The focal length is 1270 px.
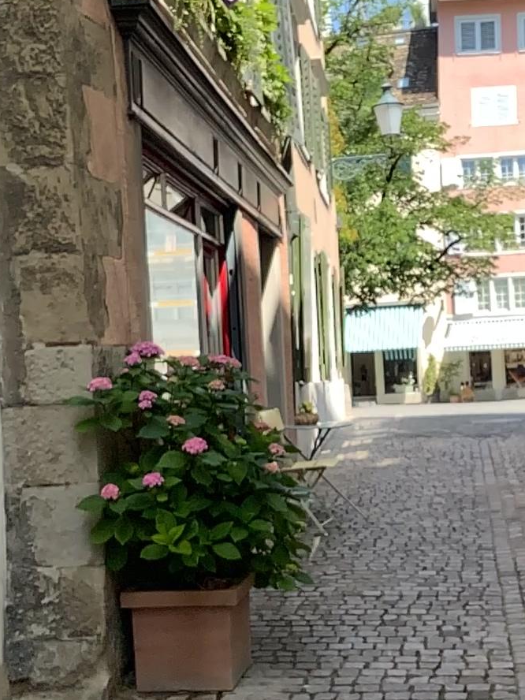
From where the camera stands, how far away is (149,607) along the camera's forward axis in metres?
4.76

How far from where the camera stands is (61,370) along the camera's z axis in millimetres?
4844

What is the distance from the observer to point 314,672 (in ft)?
16.0

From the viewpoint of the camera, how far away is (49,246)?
16.0ft

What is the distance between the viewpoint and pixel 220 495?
16.0 feet

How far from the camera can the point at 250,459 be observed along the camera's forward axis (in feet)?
16.2

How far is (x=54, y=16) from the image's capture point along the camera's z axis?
16.7 ft
